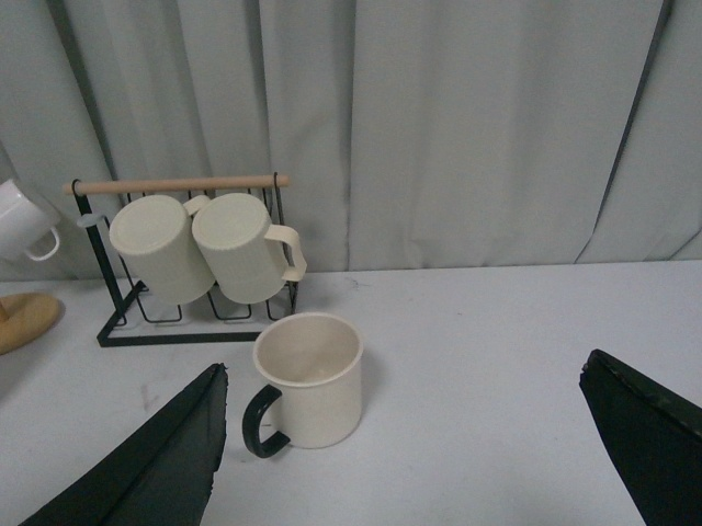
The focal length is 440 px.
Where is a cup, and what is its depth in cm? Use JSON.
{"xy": [308, 353], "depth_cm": 43.6}
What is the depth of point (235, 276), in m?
0.44
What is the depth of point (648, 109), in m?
0.49
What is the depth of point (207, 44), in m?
0.44
